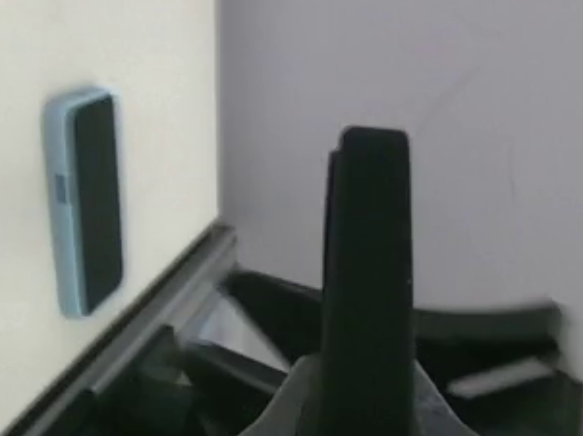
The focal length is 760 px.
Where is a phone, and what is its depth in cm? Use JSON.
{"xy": [82, 116], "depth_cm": 47.9}
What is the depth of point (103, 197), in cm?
52.2
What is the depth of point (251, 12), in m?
0.765
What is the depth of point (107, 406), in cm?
57.8
